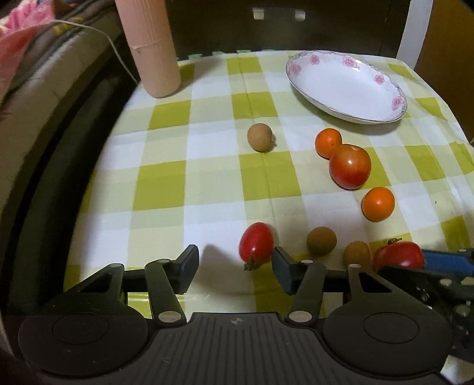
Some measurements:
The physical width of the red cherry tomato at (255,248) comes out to 1.0 inches.
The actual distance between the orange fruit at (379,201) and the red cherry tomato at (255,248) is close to 4.7 inches.
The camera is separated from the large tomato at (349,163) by 7.1 inches.
